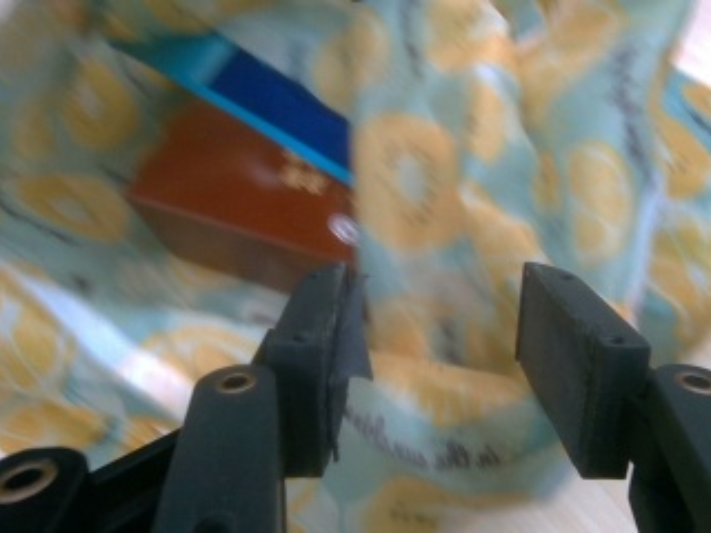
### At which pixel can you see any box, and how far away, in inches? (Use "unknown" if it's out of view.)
(243, 200), 7.3 in

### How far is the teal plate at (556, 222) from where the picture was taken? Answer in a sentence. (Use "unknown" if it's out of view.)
unknown

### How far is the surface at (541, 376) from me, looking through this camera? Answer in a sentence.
I'd estimate 3.3 in.

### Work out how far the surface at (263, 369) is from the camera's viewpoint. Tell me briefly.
Depth: 2.8 in.

